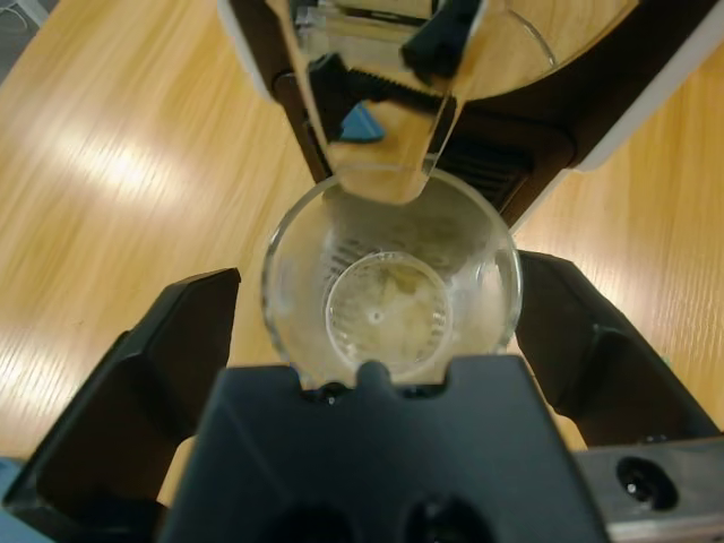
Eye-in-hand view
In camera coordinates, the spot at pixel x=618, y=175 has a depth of 21.0 cm.
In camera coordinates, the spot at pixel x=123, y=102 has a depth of 25.0 cm.
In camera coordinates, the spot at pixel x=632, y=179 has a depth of 20.9 cm.
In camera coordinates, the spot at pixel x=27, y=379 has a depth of 20.5 cm.
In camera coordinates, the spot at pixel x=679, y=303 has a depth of 19.0 cm.
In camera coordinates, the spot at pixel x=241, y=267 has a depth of 21.3 cm.
